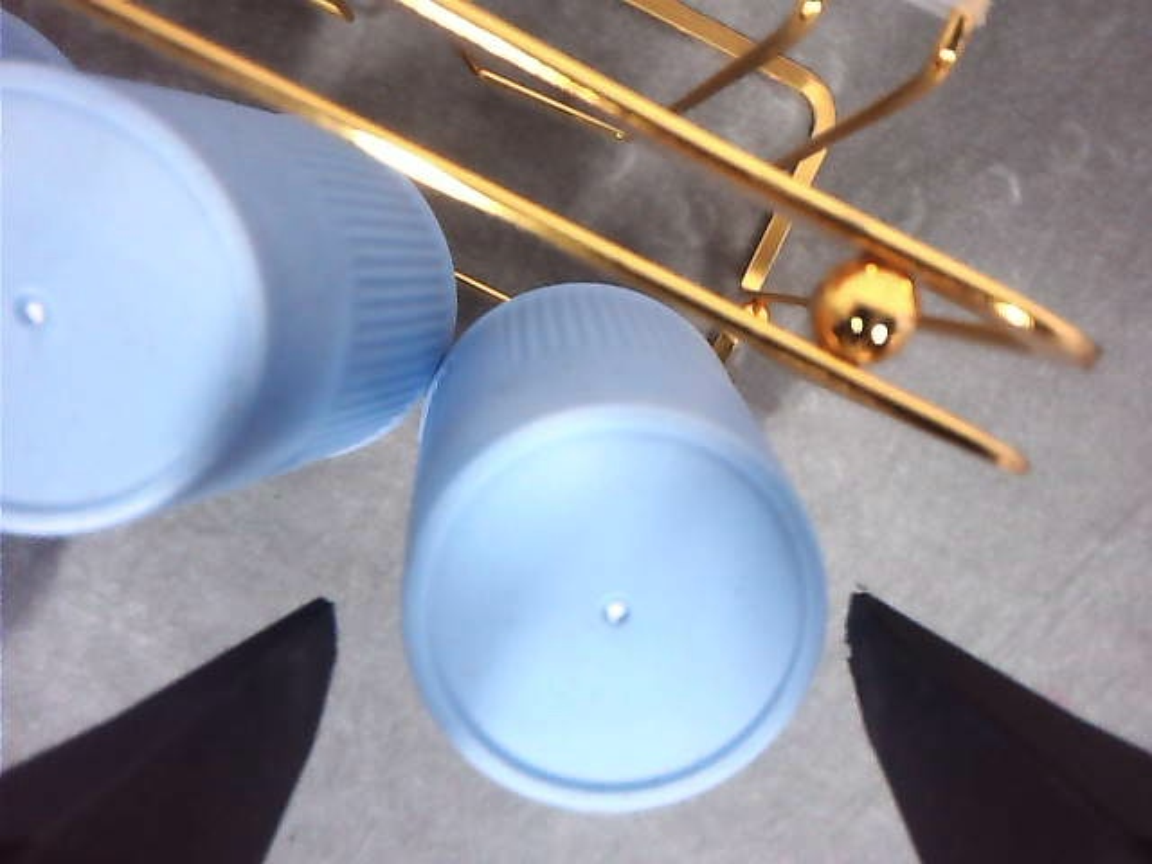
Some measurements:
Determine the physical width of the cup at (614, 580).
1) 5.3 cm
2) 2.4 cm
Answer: 1) 5.3 cm
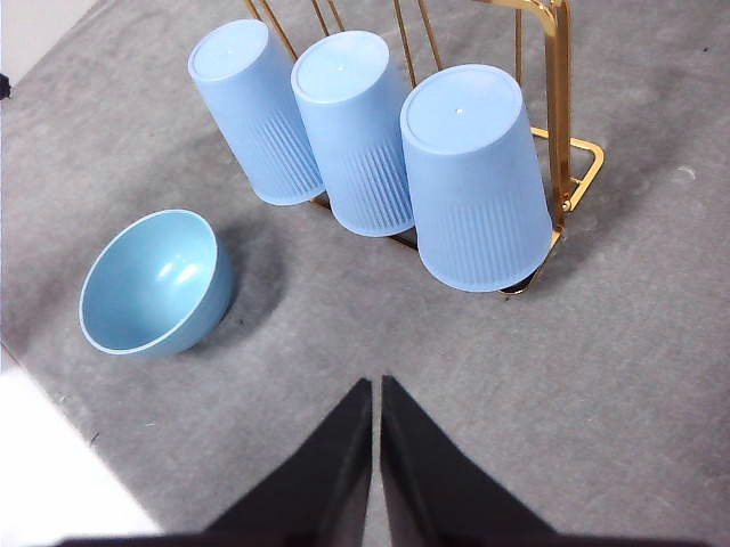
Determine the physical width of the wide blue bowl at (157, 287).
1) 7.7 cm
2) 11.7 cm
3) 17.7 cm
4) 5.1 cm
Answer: 2) 11.7 cm
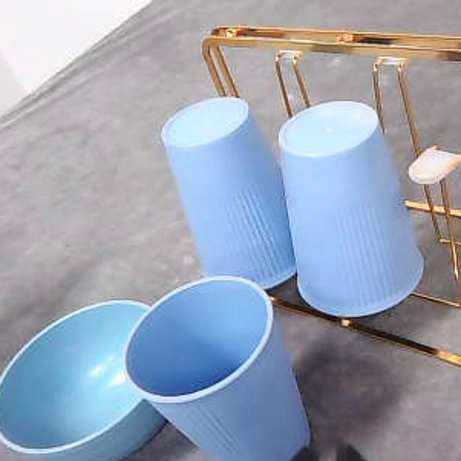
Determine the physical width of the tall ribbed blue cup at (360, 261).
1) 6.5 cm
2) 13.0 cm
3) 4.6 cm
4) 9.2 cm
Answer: 1) 6.5 cm
